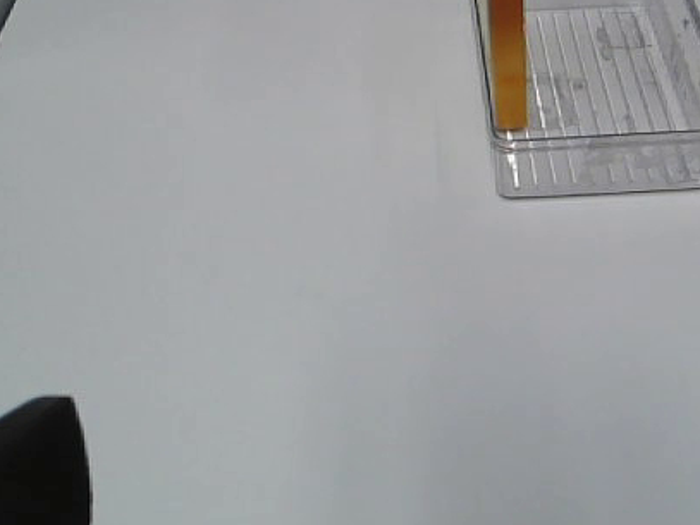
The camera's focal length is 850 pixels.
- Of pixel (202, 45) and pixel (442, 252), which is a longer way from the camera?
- pixel (202, 45)
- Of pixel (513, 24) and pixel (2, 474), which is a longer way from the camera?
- pixel (513, 24)
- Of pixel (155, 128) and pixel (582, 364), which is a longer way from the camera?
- pixel (155, 128)
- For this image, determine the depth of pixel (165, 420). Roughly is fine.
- 406 mm
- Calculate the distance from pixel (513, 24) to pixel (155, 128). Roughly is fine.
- 228 mm
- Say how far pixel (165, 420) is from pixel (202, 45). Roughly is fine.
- 280 mm
